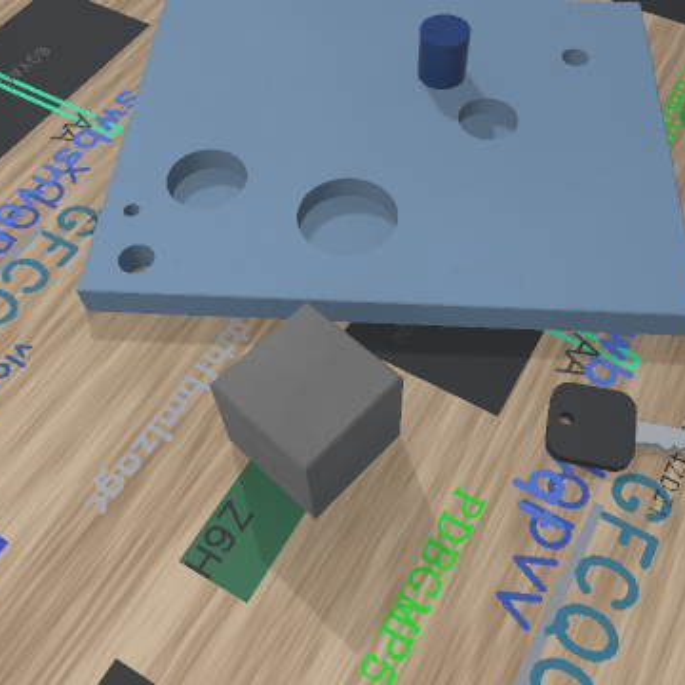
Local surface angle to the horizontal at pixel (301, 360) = 0°
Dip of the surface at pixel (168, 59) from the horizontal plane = 0°
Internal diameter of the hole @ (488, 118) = 21 millimetres
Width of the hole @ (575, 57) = 10 millimetres
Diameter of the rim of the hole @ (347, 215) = 33 millimetres
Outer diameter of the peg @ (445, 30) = 18 millimetres
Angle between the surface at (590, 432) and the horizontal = 0°
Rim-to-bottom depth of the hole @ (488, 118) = 7 millimetres
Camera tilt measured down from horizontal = 58°
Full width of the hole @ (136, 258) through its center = 11 millimetres
